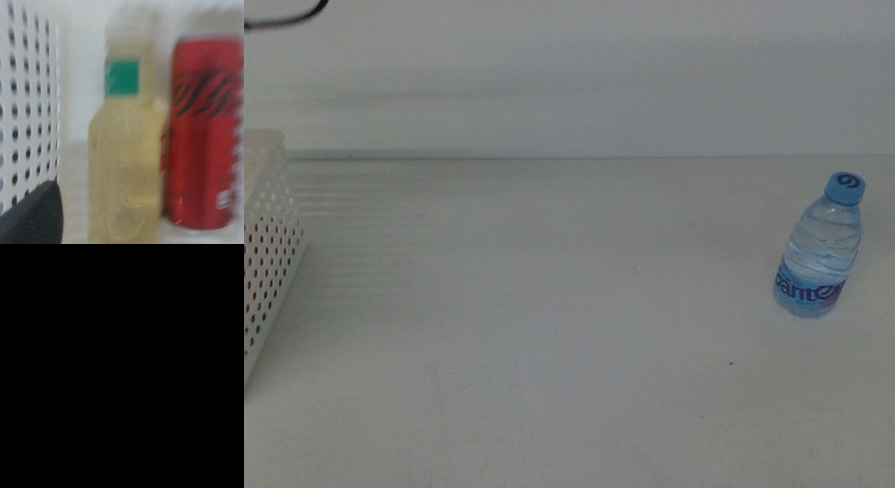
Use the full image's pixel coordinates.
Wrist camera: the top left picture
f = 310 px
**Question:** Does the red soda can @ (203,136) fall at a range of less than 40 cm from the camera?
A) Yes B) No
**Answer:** A) Yes

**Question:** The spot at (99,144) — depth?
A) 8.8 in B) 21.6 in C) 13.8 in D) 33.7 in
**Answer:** A) 8.8 in

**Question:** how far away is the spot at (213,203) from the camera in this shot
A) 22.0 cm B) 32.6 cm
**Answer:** A) 22.0 cm

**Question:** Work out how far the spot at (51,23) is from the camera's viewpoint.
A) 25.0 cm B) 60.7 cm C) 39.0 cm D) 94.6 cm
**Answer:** A) 25.0 cm

